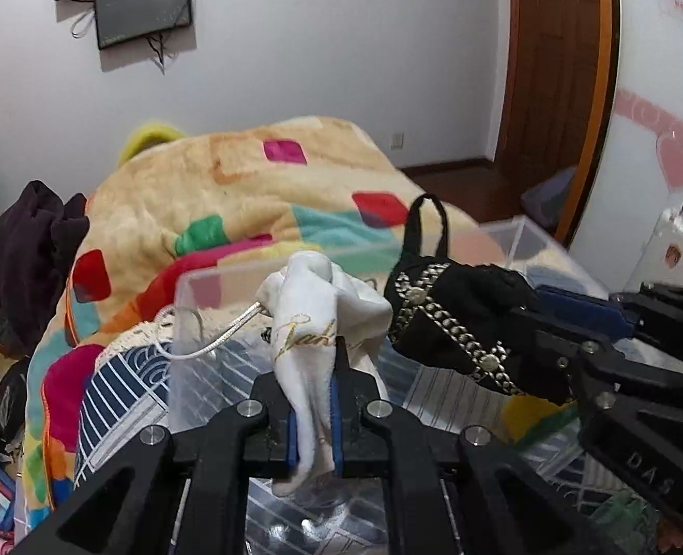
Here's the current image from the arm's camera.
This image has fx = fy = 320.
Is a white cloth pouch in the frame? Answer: yes
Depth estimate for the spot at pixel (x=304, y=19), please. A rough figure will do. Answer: about 105 centimetres
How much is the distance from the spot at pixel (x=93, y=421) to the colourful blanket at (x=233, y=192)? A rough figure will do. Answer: about 45 centimetres
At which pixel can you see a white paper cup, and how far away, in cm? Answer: not visible
